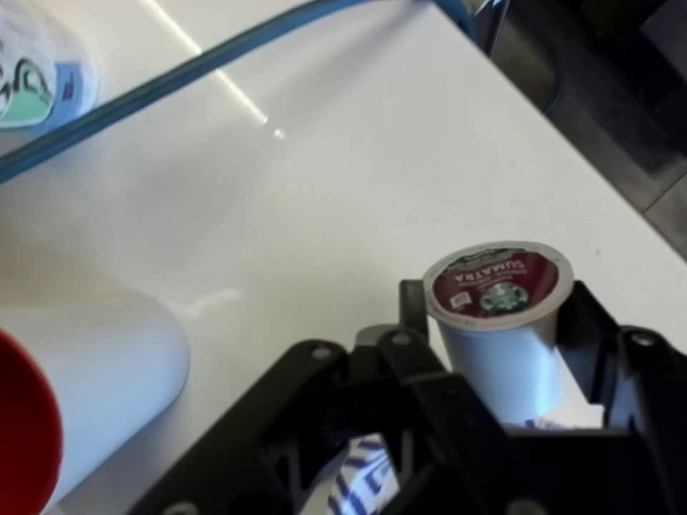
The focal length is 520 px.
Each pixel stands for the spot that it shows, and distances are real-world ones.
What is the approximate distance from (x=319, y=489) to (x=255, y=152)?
19.3cm

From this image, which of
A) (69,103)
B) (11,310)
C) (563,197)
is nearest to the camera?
(11,310)

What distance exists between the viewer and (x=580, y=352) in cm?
14.0

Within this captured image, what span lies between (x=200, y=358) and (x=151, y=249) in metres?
0.07

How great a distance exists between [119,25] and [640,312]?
32.1 cm

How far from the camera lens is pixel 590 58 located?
3.554ft

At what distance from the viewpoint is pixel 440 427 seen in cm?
8.6

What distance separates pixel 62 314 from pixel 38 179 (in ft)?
0.38

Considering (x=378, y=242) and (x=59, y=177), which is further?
(x=59, y=177)

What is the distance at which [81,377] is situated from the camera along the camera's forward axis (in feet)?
0.70

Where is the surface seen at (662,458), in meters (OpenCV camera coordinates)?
(0.047, 0.030, 0.074)

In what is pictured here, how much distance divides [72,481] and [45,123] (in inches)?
7.08

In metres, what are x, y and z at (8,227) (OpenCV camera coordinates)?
(-0.192, -0.017, 0.324)

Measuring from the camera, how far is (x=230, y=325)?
1.001 ft

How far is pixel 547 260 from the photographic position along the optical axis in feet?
0.53

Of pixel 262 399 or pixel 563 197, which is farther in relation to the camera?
pixel 563 197

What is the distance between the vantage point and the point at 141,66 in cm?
30.1

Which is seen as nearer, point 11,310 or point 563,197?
point 11,310

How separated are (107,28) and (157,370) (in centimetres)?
18.9

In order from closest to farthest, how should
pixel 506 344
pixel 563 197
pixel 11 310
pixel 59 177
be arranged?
pixel 506 344
pixel 11 310
pixel 563 197
pixel 59 177

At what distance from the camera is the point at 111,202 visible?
31.2 cm

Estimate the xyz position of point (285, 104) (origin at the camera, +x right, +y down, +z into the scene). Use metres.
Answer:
(-0.031, -0.083, 0.289)

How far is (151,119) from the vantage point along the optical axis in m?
0.30
